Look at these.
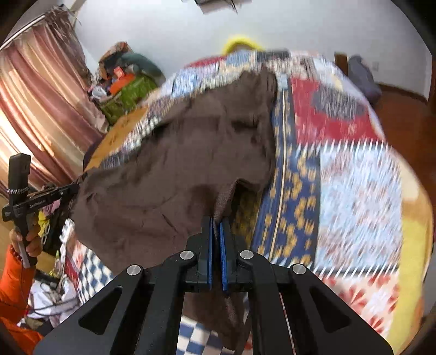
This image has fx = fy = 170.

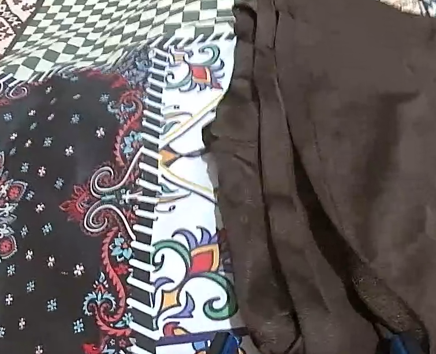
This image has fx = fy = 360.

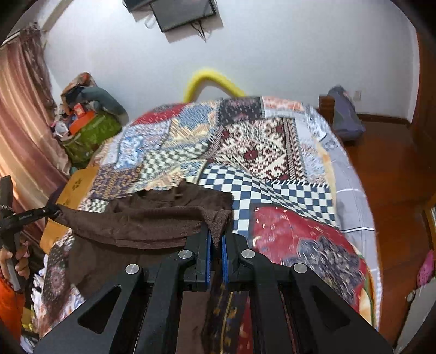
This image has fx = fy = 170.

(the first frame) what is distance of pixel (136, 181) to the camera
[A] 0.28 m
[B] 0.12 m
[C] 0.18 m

A

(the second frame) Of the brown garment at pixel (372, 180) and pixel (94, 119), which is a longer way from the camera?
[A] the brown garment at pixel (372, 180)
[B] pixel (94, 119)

B

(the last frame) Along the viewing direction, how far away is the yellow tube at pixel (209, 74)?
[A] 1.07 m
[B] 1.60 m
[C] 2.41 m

A

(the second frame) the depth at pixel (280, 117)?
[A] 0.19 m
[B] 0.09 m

A

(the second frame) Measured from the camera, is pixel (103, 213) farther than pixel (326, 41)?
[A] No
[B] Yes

A

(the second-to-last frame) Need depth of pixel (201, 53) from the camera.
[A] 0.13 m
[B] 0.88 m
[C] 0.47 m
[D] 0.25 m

D

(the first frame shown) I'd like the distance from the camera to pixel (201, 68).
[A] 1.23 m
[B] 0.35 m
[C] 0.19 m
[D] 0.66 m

D

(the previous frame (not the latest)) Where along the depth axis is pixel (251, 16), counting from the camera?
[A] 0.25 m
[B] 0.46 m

A

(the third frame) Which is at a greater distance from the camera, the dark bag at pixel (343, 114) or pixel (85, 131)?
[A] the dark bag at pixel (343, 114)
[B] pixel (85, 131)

B

